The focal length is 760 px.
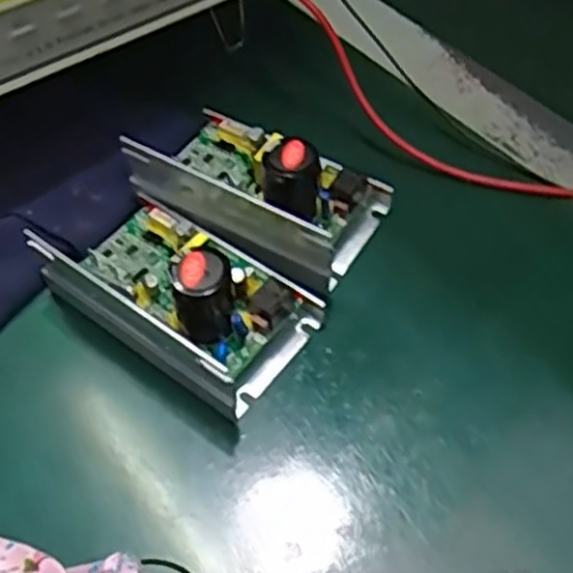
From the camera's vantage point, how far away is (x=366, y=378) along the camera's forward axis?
37.7 cm

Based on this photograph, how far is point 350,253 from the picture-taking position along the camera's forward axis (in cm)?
42.5

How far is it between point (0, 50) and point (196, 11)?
11.7cm

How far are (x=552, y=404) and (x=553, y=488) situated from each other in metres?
0.042

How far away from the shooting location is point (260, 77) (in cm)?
49.4

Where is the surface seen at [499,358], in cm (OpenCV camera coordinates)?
(10.6, 3.6, 38.5)

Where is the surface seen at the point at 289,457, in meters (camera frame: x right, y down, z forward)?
(0.001, 0.079, 0.352)

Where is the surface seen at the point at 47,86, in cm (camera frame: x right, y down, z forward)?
(-13.2, -11.1, 41.9)

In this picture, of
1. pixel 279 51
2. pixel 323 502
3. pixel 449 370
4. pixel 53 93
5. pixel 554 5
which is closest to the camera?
pixel 323 502

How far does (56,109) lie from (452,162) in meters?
0.235

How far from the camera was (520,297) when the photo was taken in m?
0.404

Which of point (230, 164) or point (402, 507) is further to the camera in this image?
point (230, 164)

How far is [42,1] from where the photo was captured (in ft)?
1.278

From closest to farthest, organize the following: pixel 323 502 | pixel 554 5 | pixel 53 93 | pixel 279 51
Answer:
pixel 323 502
pixel 53 93
pixel 279 51
pixel 554 5

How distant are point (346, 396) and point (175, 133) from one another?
0.636 feet

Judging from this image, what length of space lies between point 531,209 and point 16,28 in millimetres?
296

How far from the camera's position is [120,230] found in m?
0.416

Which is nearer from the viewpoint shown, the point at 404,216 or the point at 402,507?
the point at 402,507

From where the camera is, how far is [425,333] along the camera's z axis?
0.394 m

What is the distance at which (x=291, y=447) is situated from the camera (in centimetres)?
35.4

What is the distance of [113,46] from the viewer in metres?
0.426

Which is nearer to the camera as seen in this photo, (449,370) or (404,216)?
(449,370)

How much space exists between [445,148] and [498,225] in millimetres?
60
